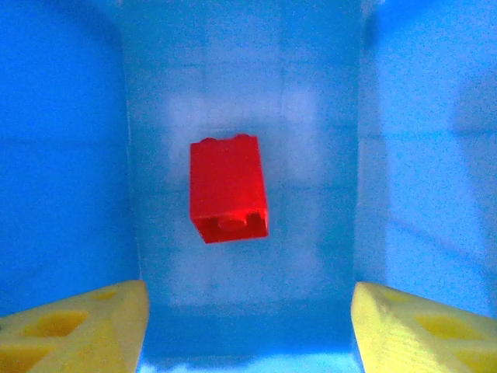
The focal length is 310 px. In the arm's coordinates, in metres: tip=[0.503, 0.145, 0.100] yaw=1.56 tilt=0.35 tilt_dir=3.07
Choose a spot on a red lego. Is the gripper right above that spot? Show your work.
Red lego: pixel (228, 203)
Going straight down, the gripper lands at: (248, 246)
Error right in the image: about -0.008 m
Error up in the image: about 0.022 m
Image right, in the arm's axes = (cos(yaw), sin(yaw)) = (cos(1.56), sin(1.56)) = (0.011, 1.000)
Image up, in the arm's axes = (-sin(yaw), cos(yaw)) = (-1.000, 0.011)
Move = error right * image right + error up * image up = -0.008 * (0.011, 1.000) + 0.022 * (-1.000, 0.011) = (-0.022, -0.008) m
New position = tip + move = (0.503, 0.145) + (-0.022, -0.008) = (0.481, 0.137) m
Distance to move = sqrt((-0.022)^2 + (-0.008)^2) = 0.023 m
Lined up (within 0.02 m)? 0.023 >= 0.02, so no
